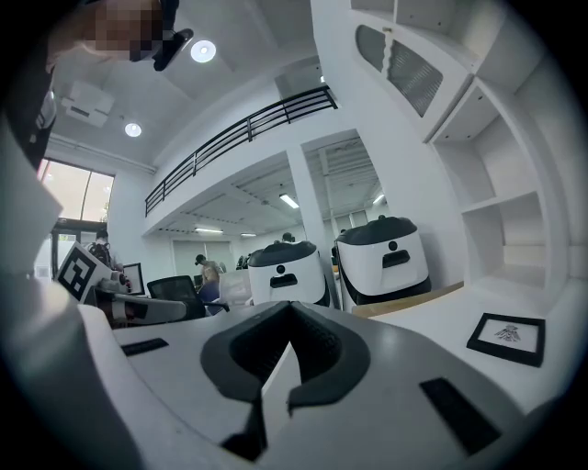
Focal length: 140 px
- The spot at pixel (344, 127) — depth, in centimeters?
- 156.0 cm.
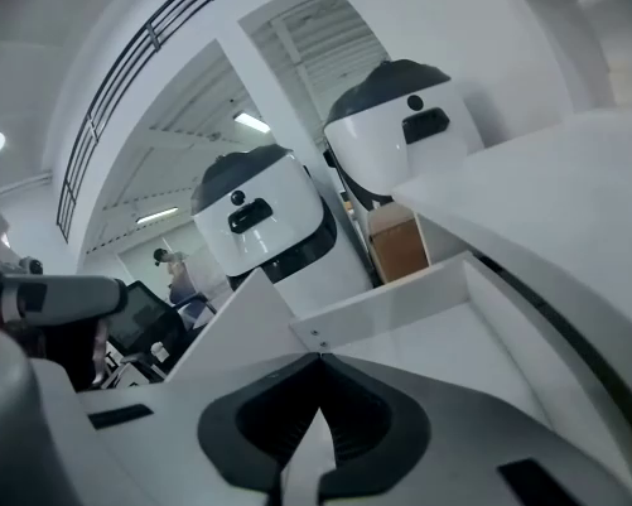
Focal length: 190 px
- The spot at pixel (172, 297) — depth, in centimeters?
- 163.5 cm.
